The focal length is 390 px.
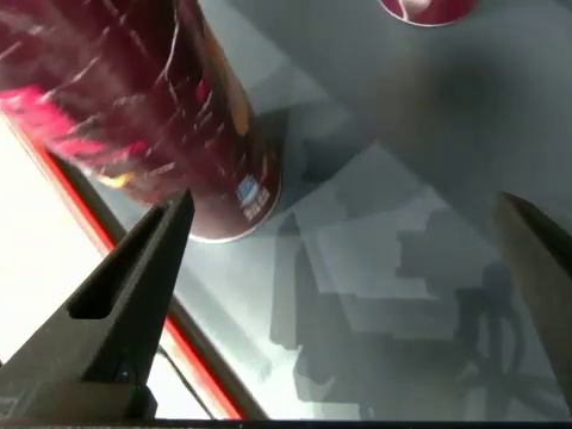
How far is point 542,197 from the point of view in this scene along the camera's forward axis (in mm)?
202

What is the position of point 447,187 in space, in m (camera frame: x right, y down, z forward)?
(0.090, -0.015, 0.211)

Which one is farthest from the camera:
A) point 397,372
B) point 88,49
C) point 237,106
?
point 397,372

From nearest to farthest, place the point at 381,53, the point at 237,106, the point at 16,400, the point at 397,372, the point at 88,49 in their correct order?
1. the point at 16,400
2. the point at 88,49
3. the point at 237,106
4. the point at 397,372
5. the point at 381,53

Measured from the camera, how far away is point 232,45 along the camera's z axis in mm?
260

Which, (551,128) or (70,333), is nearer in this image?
(70,333)

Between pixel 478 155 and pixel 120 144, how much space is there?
187 mm

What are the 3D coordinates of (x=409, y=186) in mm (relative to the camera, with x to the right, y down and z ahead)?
(69, -16, 214)

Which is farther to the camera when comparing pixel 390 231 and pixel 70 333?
pixel 390 231

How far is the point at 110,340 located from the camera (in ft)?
0.243

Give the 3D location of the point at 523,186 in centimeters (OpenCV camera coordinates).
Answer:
(13.2, -1.6, 20.6)

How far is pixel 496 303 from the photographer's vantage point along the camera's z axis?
18.8 cm

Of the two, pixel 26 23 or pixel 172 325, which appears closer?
pixel 26 23

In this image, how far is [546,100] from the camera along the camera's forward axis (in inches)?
8.63

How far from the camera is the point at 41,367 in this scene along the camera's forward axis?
0.069m

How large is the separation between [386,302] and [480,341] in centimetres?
4.9

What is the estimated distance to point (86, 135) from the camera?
0.106 m

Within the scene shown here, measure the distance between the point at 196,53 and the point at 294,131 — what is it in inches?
4.99

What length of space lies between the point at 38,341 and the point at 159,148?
0.065m

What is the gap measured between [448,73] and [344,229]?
12.1 centimetres

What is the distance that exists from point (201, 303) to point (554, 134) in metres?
0.221

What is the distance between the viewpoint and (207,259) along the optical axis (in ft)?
0.704

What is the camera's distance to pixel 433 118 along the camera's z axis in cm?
22.6
